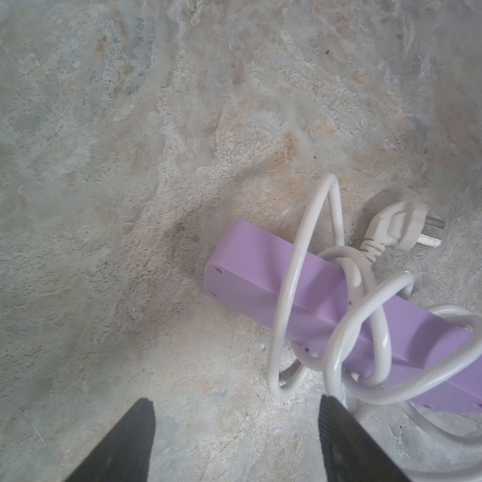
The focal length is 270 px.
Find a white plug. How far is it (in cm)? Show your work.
Position in the image: (396, 226)
Endpoints: (394, 204), (406, 251)
Size in pixels = √((406 − 394)² + (251 − 204)²) = 49 px
Actual size ≈ 3.5 cm
Depth = focal length × actual size ÷ size in pixels = 270 × 3.5 ÷ 49 = 19.3 cm
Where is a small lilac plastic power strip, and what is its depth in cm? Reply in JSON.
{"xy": [246, 266], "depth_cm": 14.1}
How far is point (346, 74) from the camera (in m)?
0.21
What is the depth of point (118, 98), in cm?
18.7
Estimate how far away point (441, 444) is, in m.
0.20
